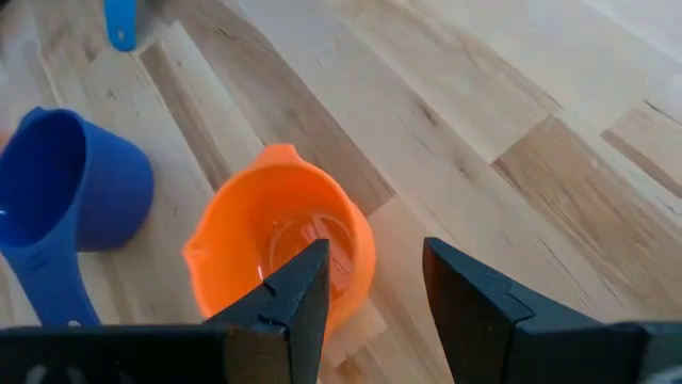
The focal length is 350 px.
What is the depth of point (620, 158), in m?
0.152
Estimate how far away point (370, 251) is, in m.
0.157
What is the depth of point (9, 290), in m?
0.260
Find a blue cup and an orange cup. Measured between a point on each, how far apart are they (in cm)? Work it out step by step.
Blue cup: pixel (96, 192), depth: about 19.1 cm
Orange cup: pixel (280, 207), depth: about 17.9 cm
Offset in the image plane: about 10.6 cm
Depth offset = 19.1 - 17.9 = 1.2 cm
Distance = sqrt(offset in the image plane^2 + depth offset^2) = sqrt(10.6^2 + 1.2^2) = 10.7 cm
